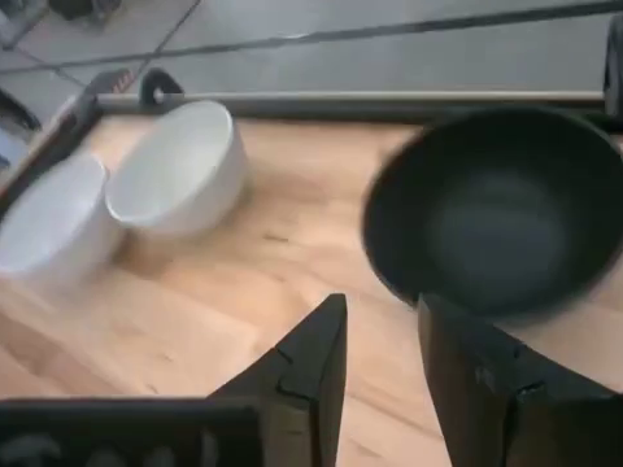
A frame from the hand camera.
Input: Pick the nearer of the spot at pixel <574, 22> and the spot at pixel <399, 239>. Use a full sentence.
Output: Of the two, the spot at pixel <574, 22> and the spot at pixel <399, 239>, the one nearest the camera is the spot at pixel <399, 239>.
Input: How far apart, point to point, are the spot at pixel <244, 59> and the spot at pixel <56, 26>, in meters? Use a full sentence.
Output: The spot at pixel <244, 59> and the spot at pixel <56, 26> sit about 3.07 metres from each other.
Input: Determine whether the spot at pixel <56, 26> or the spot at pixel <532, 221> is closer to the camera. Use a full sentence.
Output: In the comparison between the spot at pixel <56, 26> and the spot at pixel <532, 221>, the closer to the camera is the spot at pixel <532, 221>.
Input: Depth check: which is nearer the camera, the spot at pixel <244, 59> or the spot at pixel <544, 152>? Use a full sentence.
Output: In the comparison between the spot at pixel <244, 59> and the spot at pixel <544, 152>, the closer to the camera is the spot at pixel <544, 152>.
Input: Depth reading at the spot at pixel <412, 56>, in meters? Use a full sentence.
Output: As far as I can tell, the spot at pixel <412, 56> is 1.82 metres from the camera.
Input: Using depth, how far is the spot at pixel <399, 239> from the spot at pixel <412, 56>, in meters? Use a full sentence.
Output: The estimated distance from the spot at pixel <412, 56> to the spot at pixel <399, 239> is 1.76 metres.
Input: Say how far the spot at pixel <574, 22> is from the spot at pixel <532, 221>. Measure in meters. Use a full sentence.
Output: The Euclidean distance from the spot at pixel <574, 22> to the spot at pixel <532, 221> measures 1.69 metres.
